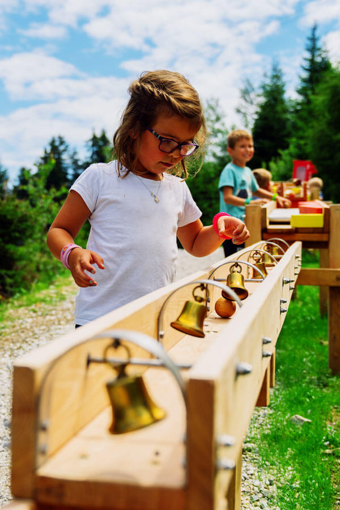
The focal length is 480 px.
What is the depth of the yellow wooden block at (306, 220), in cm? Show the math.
Edge pixels: (290, 220), (323, 220)
True size ≈ 29.5 cm
Size in the image = 323 - 290 = 33 px
Distance from the camera = focal length * true size / size in the image = 480 * 29.5 / 33 = 429.1 cm
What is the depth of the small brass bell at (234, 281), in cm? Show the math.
Edge pixels: (233, 264), (233, 300)
True size ≈ 15.9 cm
Size in the image = 300 - 264 = 36 px
Distance from the camera = focal length * true size / size in the image = 480 * 15.9 / 36 = 212.0 cm
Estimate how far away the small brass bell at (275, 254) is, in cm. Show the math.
Edge pixels: (268, 242), (268, 266)
True size ≈ 18.5 cm
Size in the image = 266 - 242 = 24 px
Distance from the camera = focal length * true size / size in the image = 480 * 18.5 / 24 = 370.0 cm
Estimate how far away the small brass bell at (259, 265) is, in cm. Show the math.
Edge pixels: (259, 250), (259, 278)
True size ≈ 17.2 cm
Size in the image = 278 - 250 = 28 px
Distance from the camera = focal length * true size / size in the image = 480 * 17.2 / 28 = 294.9 cm
